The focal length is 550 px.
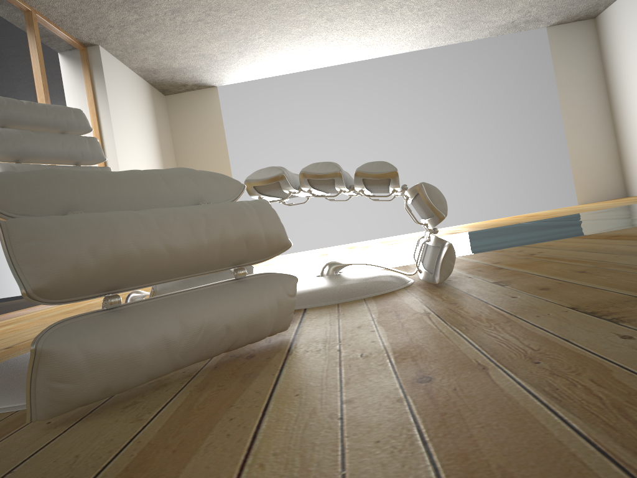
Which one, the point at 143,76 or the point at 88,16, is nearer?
the point at 88,16

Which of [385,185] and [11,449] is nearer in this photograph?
[11,449]

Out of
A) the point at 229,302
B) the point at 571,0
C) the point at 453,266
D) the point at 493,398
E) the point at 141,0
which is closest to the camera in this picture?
the point at 493,398

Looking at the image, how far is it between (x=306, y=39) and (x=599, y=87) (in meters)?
4.07

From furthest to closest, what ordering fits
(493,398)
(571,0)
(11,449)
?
(571,0), (11,449), (493,398)

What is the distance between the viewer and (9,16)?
4.22 metres

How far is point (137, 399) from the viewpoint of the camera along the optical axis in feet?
2.81

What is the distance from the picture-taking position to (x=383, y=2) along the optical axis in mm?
5687

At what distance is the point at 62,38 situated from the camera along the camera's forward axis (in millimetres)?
5086

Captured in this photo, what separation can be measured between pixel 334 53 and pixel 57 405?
6.78 m

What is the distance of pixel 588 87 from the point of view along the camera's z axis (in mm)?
7444

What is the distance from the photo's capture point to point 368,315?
4.19ft

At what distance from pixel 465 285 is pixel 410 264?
1012mm

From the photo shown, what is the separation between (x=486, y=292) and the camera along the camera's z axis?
1.32m

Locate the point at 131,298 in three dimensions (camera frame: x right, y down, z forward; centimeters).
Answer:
(-71, 29, 210)

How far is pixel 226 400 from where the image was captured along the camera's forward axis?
766 mm

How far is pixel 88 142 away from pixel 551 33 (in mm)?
6889

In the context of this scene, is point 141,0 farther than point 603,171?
No

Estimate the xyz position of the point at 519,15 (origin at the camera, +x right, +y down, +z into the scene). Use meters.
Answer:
(2.49, -2.56, 6.83)

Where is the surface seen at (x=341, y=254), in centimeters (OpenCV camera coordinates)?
(20, 27, 461)

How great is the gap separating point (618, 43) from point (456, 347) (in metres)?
7.54

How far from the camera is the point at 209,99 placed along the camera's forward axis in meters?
7.63

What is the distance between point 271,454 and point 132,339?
0.38 metres
